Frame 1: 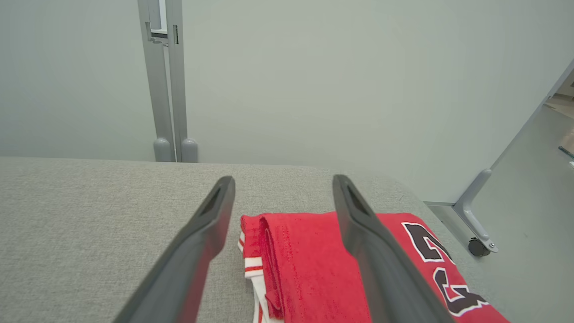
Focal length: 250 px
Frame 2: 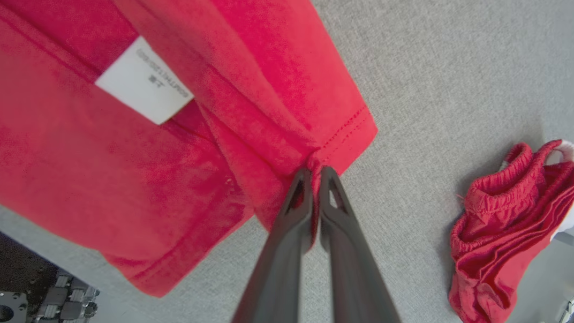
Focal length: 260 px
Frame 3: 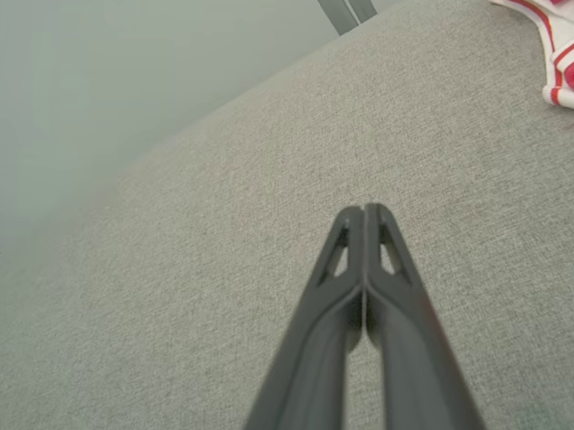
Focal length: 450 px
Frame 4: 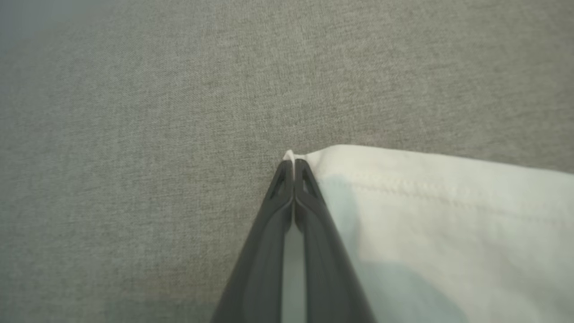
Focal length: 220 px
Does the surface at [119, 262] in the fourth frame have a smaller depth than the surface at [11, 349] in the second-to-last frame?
Yes
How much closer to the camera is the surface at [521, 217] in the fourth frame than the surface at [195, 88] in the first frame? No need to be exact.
48 centimeters
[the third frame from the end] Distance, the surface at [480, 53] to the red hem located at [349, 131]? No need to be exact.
Approx. 12 centimeters
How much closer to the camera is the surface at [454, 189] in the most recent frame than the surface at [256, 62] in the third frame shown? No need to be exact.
70 centimeters
